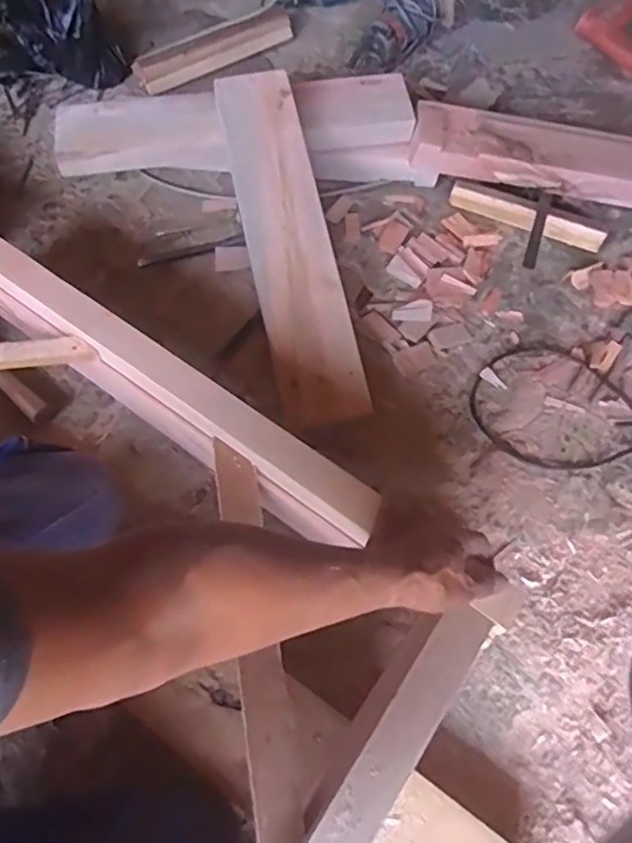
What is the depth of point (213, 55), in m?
1.168
